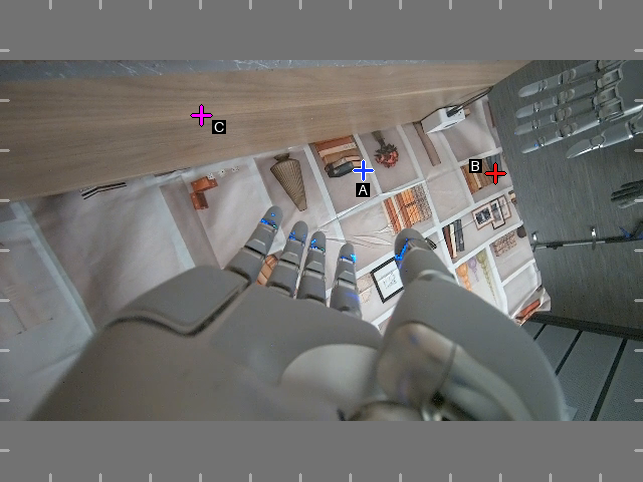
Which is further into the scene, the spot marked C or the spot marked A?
spot marked A
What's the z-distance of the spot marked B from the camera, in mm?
897
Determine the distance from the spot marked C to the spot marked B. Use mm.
1044
